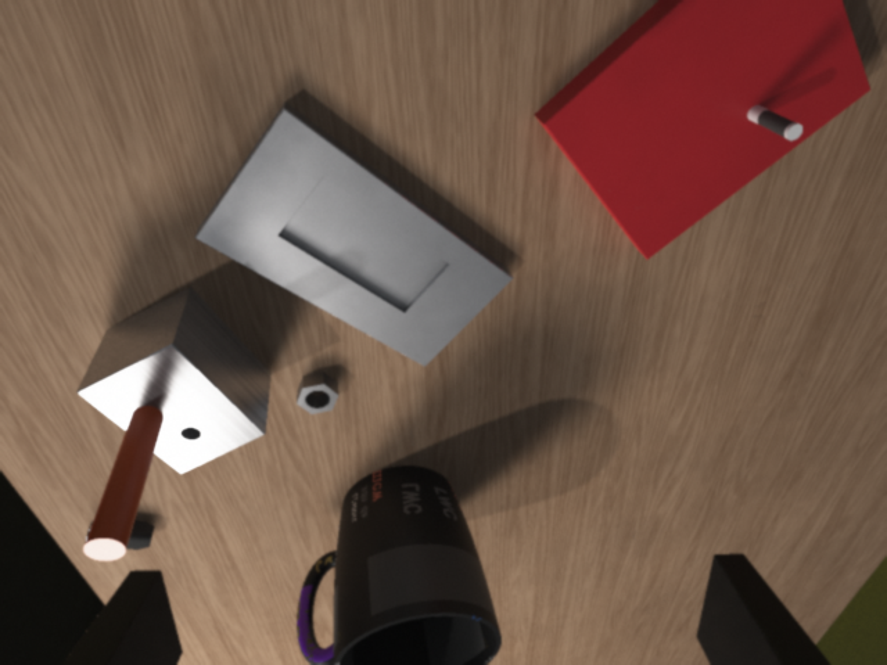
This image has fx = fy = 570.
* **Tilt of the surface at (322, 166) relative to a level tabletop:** 0°
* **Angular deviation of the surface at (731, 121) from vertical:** 90°
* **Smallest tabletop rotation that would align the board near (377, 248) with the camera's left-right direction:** 42°
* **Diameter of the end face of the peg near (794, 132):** 0.6 cm
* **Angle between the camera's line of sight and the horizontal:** 52°
